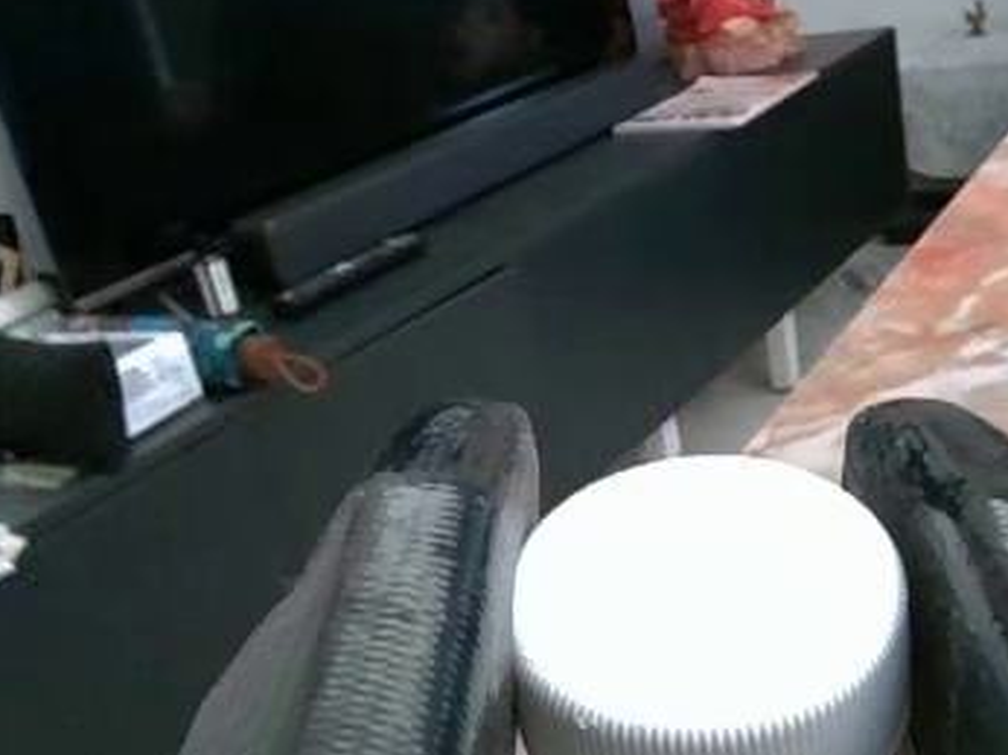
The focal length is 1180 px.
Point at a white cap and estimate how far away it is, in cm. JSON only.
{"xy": [709, 604], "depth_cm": 7.9}
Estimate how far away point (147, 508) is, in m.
0.906
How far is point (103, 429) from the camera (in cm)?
90.0
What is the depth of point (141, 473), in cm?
90.1
